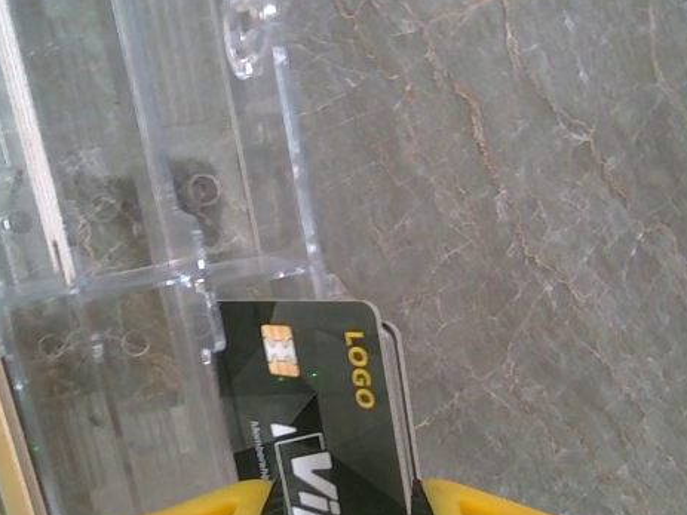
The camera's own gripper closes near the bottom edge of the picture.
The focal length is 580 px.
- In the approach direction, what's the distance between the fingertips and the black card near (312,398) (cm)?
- 2.7 cm.
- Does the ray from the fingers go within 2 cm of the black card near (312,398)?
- Yep.
